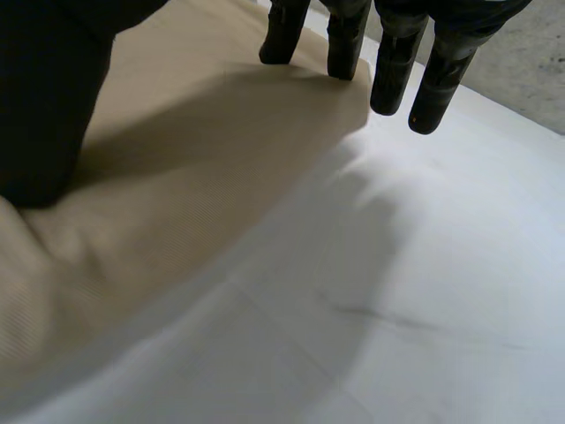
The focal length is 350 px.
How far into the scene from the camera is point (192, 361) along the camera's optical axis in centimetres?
10.1

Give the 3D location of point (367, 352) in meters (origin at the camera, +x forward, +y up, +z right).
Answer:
(0.121, -0.050, 0.031)

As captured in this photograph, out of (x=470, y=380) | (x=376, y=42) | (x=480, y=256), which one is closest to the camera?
(x=470, y=380)

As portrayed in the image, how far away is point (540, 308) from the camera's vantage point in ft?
0.55

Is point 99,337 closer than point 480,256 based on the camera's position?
Yes

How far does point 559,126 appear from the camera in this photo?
476mm

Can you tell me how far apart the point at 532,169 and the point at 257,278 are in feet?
1.02

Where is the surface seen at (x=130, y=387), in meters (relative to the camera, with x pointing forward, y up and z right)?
(0.092, -0.047, -0.040)

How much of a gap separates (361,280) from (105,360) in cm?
9.8

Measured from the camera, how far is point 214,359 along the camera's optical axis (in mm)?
103

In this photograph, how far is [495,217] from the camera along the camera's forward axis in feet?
0.73

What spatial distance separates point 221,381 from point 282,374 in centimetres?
1.9

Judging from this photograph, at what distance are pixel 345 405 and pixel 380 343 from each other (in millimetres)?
29

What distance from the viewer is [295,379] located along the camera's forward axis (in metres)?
0.11

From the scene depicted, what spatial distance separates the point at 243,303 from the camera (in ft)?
0.40

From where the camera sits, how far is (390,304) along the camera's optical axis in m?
0.14

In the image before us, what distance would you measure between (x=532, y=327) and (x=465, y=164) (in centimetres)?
15.1

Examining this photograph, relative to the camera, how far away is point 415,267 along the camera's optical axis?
163 millimetres

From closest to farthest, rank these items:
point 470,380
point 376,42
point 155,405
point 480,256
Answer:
1. point 155,405
2. point 470,380
3. point 480,256
4. point 376,42

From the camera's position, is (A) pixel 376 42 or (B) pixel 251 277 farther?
(A) pixel 376 42

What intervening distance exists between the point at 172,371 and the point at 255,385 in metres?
0.02

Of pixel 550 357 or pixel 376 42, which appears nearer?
pixel 550 357

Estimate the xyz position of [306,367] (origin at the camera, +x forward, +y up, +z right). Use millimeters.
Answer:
(110, -50, 9)
